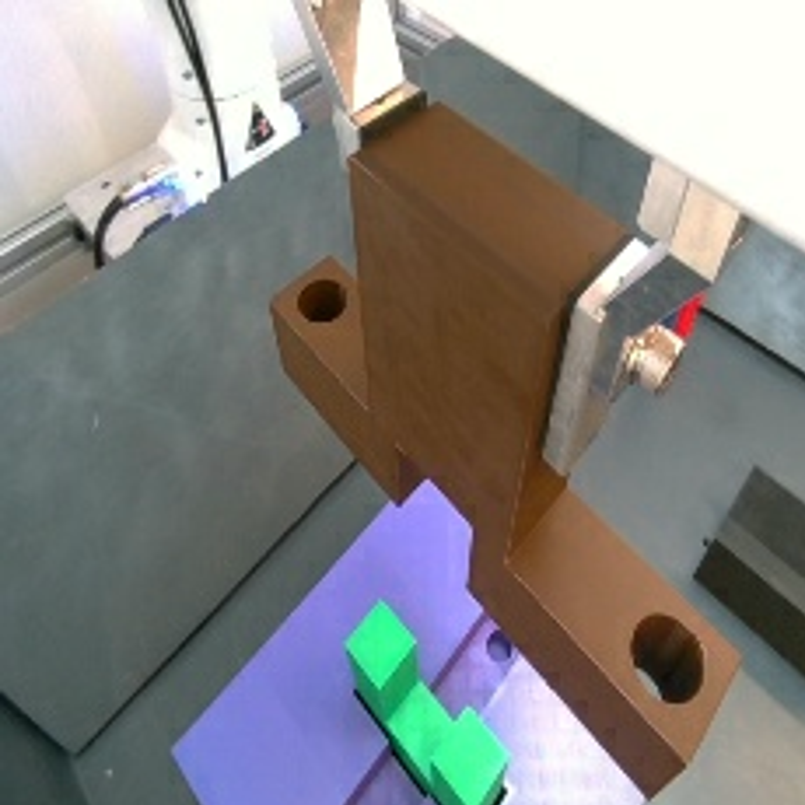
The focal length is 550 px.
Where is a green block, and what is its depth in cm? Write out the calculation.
Position in the image: (470, 764)
Opposite edges: (434, 753), (497, 791)
Size in pixels = √((497 - 434)² + (791 - 753)²) = 74 px
True size ≈ 3.7 cm
Depth = focal length × true size / size in pixels = 550 × 3.7 / 74 = 27.5 cm
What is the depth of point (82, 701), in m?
0.386
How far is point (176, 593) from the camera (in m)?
0.419
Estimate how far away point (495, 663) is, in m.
0.387
